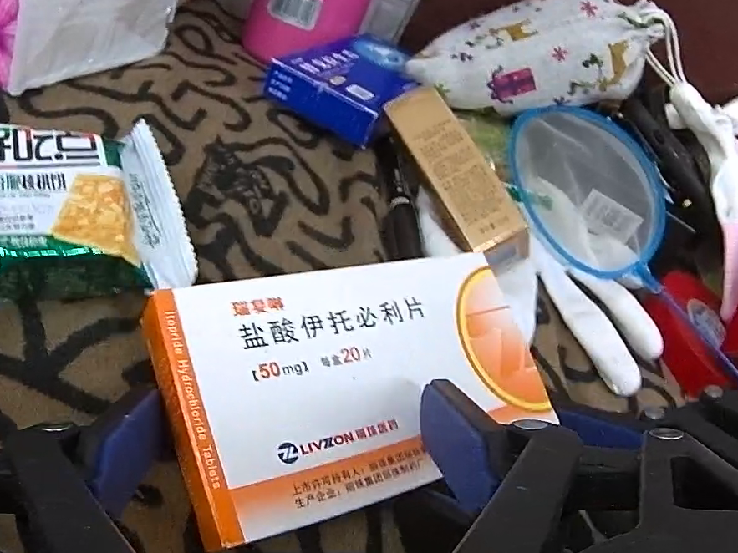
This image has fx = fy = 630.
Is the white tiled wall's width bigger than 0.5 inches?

This image doesn't seem to have a white tiled wall in it.

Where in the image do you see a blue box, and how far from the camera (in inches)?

x=338, y=83, 10.6 inches

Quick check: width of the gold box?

approximately 1.1 inches

